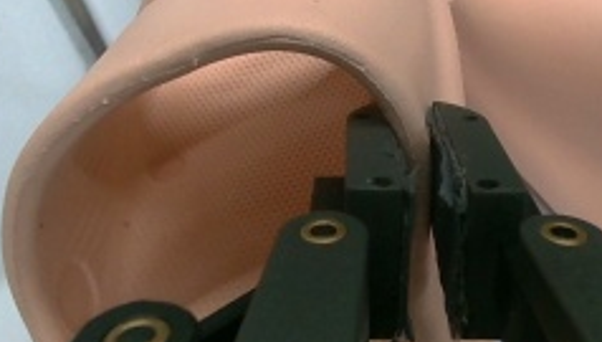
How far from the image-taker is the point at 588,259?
2.53 inches

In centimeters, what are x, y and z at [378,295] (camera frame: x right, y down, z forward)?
(1.2, 1.9, 8.2)

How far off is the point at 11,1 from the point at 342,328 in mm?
292

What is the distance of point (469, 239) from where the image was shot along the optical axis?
0.078 metres

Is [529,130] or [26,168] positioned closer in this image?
[26,168]

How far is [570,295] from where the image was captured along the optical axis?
0.059 m

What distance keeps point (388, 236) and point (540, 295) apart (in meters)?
0.024

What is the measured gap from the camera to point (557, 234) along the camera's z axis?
0.072 metres

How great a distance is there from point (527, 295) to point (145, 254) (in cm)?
10.5

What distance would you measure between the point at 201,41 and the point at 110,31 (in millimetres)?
192

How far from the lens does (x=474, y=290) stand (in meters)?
0.080

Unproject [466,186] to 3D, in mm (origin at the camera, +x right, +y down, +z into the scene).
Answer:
(24, 2, 79)

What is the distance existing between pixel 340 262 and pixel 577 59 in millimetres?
122

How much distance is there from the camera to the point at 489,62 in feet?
0.615

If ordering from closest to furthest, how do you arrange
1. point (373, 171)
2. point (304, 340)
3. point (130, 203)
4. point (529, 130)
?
1. point (304, 340)
2. point (373, 171)
3. point (130, 203)
4. point (529, 130)

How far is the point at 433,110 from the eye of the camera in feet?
0.353

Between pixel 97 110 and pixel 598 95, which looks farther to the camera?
pixel 598 95

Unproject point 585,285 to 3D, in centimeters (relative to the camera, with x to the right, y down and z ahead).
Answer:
(3.3, 1.3, 6.0)

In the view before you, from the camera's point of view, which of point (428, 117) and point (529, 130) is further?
point (529, 130)

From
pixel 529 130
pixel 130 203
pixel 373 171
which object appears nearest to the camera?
pixel 373 171

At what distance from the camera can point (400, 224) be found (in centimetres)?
8.1

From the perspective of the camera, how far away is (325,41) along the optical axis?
0.095 m
